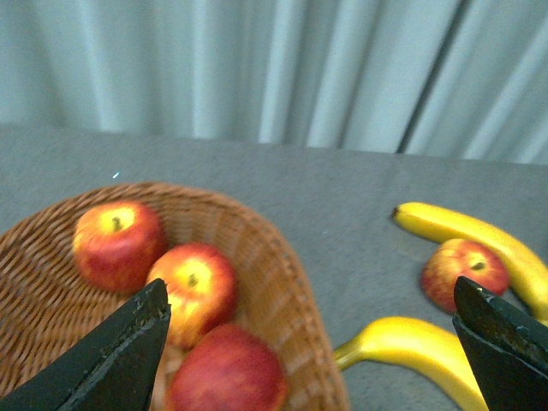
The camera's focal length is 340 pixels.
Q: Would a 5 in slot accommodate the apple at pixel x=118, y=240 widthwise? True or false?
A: true
